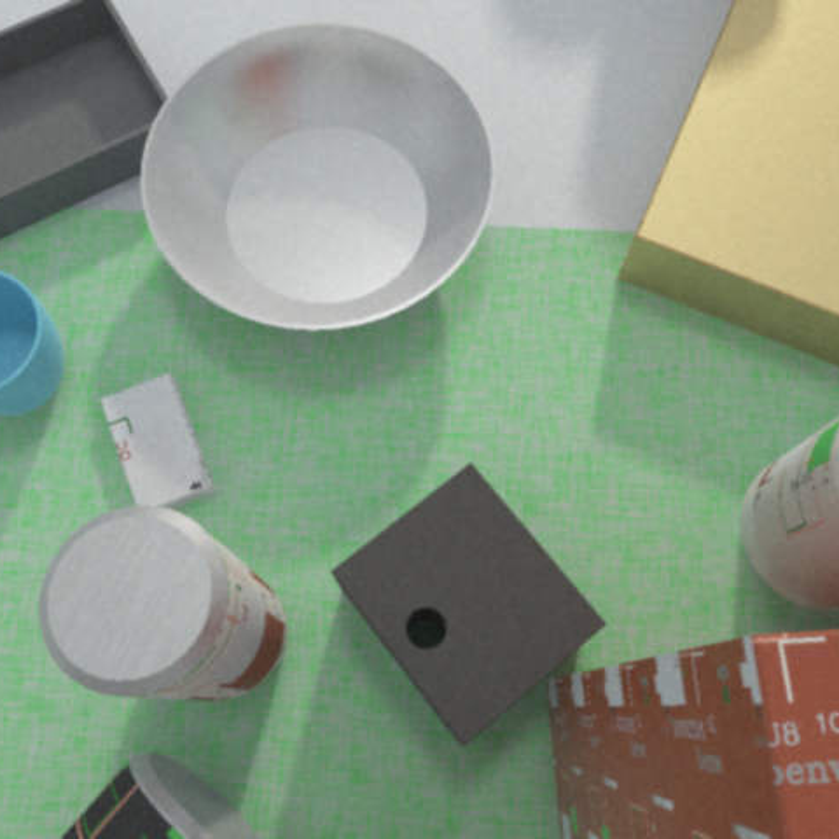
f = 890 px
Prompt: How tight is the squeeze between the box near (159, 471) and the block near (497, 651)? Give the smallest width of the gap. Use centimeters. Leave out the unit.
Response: 7.0

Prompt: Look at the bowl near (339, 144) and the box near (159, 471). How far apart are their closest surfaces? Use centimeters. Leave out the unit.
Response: 4.2

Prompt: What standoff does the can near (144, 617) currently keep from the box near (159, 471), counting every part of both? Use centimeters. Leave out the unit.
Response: 3.3

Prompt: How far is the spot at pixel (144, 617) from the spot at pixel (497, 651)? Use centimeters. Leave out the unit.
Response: 13.1

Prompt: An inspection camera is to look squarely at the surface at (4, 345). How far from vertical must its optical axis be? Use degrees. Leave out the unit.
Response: 0

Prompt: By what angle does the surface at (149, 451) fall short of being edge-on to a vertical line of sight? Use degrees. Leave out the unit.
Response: 90

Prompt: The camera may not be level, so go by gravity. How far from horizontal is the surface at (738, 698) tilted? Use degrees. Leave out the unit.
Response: 90

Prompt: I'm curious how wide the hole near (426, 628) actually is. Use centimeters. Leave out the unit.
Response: 1.5

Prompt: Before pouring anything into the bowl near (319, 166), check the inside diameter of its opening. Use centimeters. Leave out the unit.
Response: 15.2

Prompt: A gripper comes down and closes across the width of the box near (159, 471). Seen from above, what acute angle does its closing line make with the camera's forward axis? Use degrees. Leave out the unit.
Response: 67

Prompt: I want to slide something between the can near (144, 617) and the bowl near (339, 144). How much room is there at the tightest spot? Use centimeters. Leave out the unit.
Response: 9.6

